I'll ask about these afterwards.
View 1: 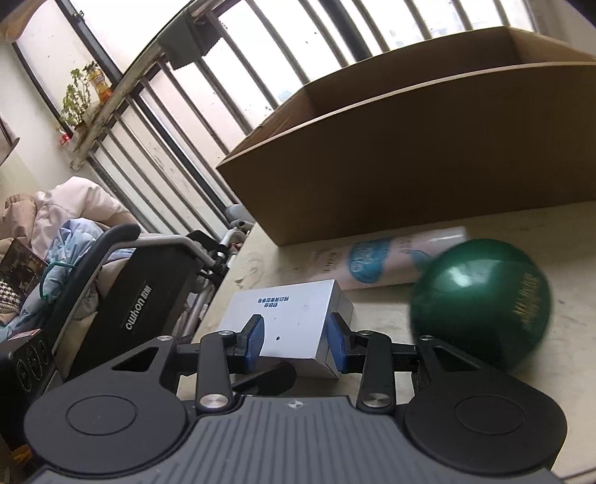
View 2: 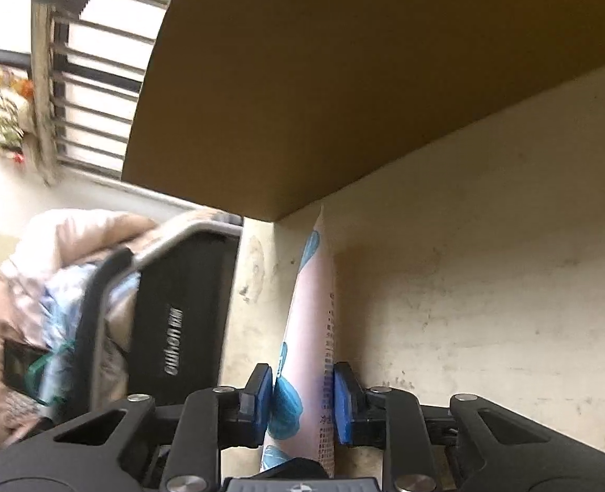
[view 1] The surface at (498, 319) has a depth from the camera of 88 mm.
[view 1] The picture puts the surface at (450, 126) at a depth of 152 mm.
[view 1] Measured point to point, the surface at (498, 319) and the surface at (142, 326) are 480 mm apart.
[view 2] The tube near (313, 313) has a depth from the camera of 143 mm.
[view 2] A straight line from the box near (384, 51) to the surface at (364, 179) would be 95 mm long.
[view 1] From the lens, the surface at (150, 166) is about 1029 mm away.
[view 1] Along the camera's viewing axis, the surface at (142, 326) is 410 mm out.
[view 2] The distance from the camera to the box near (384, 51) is 111 mm.
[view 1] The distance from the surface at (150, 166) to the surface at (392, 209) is 1115 mm.
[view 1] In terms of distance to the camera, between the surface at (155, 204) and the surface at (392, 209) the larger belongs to the surface at (155, 204).
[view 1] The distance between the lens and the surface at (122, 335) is 373 mm.
